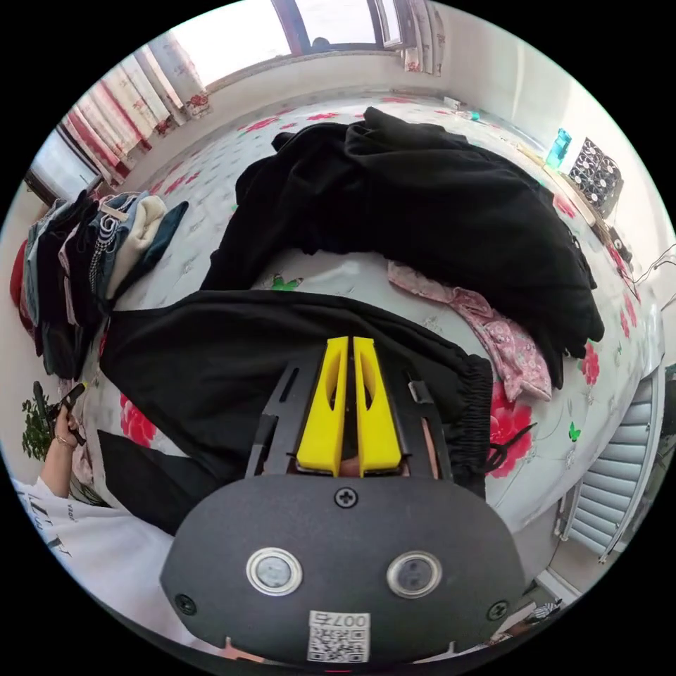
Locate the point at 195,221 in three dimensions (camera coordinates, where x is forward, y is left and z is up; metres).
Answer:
(0.378, 0.376, 0.328)

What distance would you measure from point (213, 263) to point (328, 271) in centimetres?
17.1

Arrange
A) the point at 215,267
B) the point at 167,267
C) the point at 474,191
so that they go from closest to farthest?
the point at 474,191, the point at 215,267, the point at 167,267

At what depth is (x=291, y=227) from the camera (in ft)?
0.778

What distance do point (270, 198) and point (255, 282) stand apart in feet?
0.418

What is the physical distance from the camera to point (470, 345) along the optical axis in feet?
0.712

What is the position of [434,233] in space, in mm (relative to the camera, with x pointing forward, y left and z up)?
(196, -114, 133)

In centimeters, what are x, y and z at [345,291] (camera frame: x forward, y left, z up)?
(25.8, -1.0, 7.2)

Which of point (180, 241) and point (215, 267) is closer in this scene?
point (215, 267)

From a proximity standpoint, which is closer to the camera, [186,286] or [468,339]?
[468,339]

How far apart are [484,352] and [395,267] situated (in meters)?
0.161

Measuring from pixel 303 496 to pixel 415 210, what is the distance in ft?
0.871

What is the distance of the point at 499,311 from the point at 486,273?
55mm

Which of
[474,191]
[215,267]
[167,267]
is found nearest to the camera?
[474,191]

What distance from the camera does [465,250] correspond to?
7.43 inches

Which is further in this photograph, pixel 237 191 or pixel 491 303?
pixel 237 191

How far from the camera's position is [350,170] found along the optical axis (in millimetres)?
192

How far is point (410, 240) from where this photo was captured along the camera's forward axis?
0.214 meters

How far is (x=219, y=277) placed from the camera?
0.249 m

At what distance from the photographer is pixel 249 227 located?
9.13 inches

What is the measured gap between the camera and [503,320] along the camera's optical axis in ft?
0.654

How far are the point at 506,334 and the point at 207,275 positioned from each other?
415 mm

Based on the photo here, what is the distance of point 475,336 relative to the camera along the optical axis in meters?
0.218
